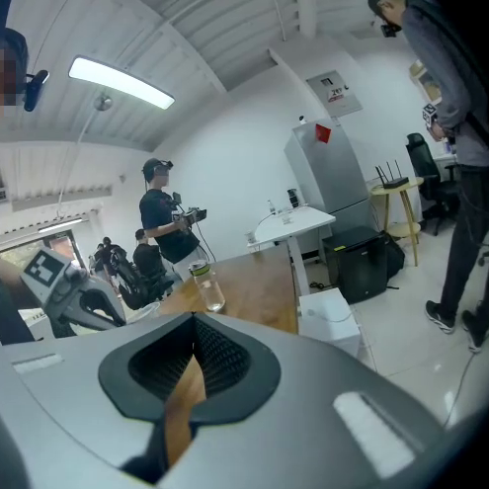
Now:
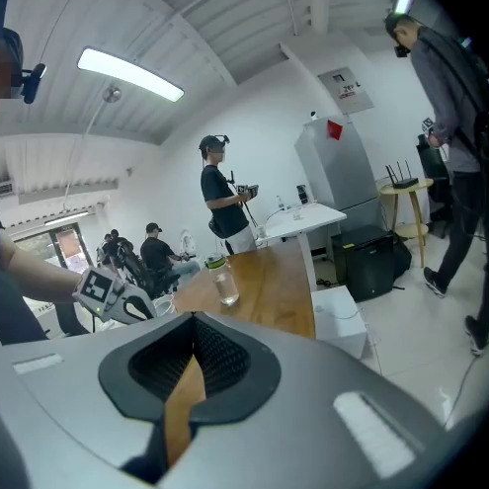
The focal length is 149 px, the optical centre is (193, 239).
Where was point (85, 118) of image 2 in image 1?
[77, 125]
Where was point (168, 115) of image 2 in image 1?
[159, 122]
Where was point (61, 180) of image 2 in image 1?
[55, 187]
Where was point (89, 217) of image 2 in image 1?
[83, 224]
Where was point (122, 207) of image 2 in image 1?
[116, 214]
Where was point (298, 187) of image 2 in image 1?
[289, 191]
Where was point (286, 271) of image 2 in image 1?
[273, 276]
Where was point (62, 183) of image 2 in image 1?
[56, 190]
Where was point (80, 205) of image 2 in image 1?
[74, 212]
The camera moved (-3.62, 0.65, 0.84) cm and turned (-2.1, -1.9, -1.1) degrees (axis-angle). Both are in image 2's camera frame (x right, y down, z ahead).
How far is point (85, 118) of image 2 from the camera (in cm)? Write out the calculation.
In image 1: (77, 125)
Lens distortion: too large to triangulate
Depth ≈ 139.0 cm
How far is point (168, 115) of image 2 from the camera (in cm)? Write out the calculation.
In image 1: (159, 122)
Lens distortion: too large to triangulate
Depth ≈ 205.6 cm
